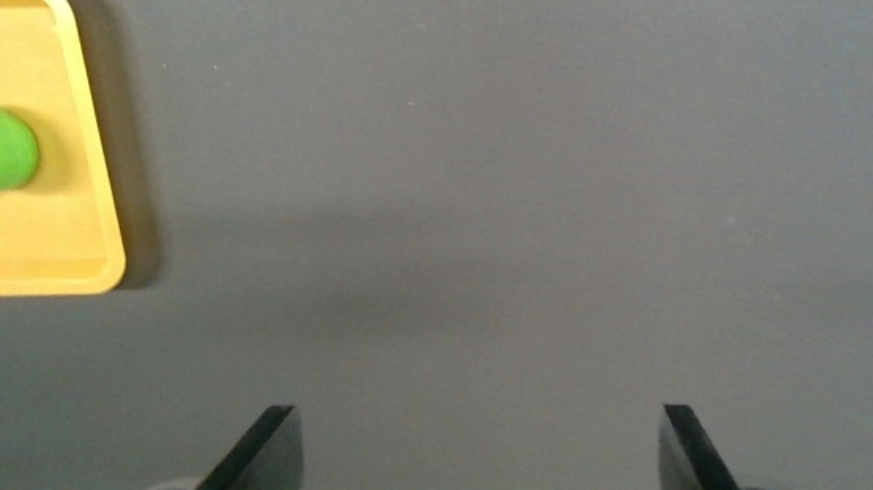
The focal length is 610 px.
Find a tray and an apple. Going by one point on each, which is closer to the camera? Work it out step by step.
Tray: at (63, 265), depth ≈ 53.8 cm
Apple: at (13, 152), depth ≈ 48.6 cm
Compare the depths: 48.6 < 53.8
Closer: apple
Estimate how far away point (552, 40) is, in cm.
49.0
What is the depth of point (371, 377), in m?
0.570
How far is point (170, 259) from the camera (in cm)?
54.3
